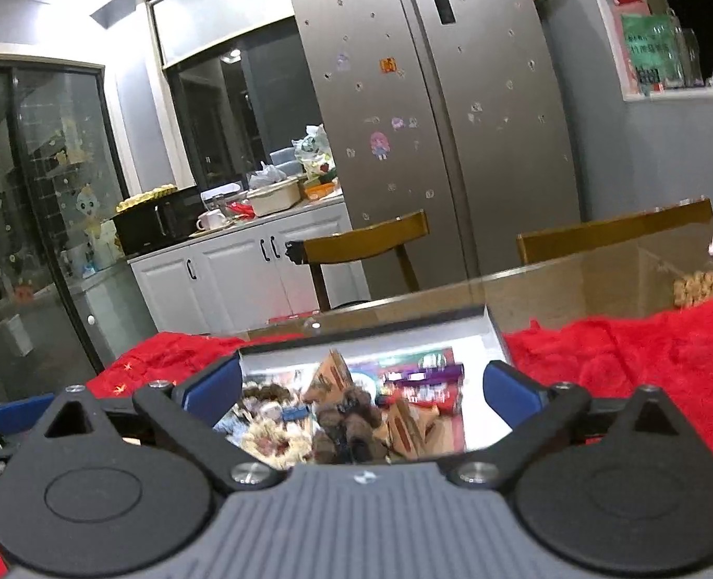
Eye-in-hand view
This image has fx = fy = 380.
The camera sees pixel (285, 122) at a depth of 84 in.
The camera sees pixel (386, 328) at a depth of 18 in.
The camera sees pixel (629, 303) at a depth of 16 in.
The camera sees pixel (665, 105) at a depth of 29 in.
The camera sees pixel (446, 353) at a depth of 17 in.
